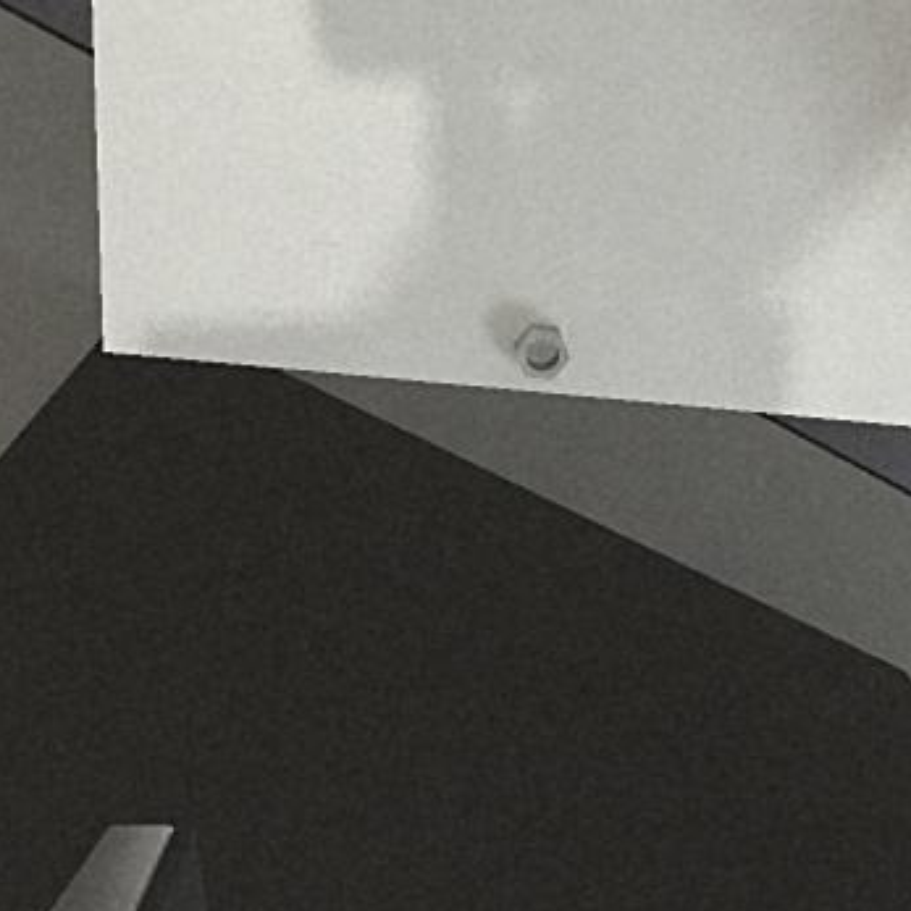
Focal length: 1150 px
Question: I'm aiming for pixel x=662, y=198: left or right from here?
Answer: Right

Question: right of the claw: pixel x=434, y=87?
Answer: No

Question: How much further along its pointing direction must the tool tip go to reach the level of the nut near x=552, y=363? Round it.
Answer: 8 inches

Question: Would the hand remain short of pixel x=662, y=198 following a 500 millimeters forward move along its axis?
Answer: No

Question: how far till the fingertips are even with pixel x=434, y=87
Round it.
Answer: 8 inches

